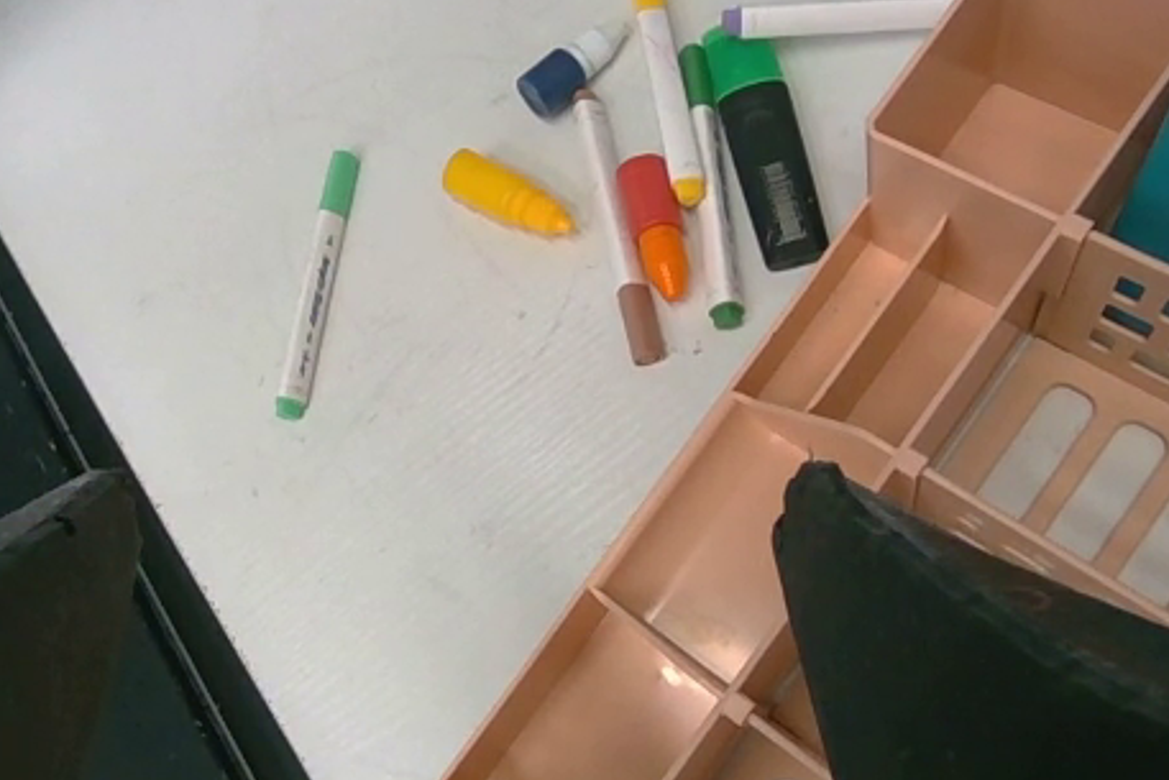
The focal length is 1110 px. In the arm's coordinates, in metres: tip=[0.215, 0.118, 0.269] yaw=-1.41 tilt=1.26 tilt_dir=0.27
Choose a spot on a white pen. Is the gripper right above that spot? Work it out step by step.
White pen: pixel (338, 193)
Where the gripper would land: (689, 653)
Error right in the image ≈ -0.143 m
Error up in the image ≈ 0.206 m
Image right, in the arm's axes = (cos(yaw), sin(yaw)) = (cos(-1.41), sin(-1.41)) = (0.160, -0.987)
Image up, in the arm's axes = (-sin(yaw), cos(yaw)) = (0.987, 0.160)
Move = error right × image right + error up × image up = -0.143 × (0.160, -0.987) + 0.206 × (0.987, 0.160) = (0.180, 0.174) m
New position = tip + move = (0.215, 0.118) + (0.180, 0.174) = (0.395, 0.292) m
Length of the move = √(0.180² + 0.174²) = 0.250 m
Lined up (within 0.02 m)? 0.250 ≥ 0.02, so no
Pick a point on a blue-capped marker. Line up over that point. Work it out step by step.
Blue-capped marker: pixel (548, 85)
Where the gripper would land: (689, 653)
Error right in the image ≈ -0.044 m
Error up in the image ≈ 0.231 m
Image right, in the arm's axes = (cos(yaw), sin(yaw)) = (cos(-1.41), sin(-1.41)) = (0.160, -0.987)
Image up, in the arm's axes = (-sin(yaw), cos(yaw)) = (0.987, 0.160)
Move = error right × image right + error up × image up = -0.044 × (0.160, -0.987) + 0.231 × (0.987, 0.160) = (0.221, 0.080) m
New position = tip + move = (0.215, 0.118) + (0.221, 0.080) = (0.436, 0.198) m
Length of the move = √(0.221² + 0.080²) = 0.235 m
Lined up before the move (within 0.02 m)? 0.235 ≥ 0.02, so no
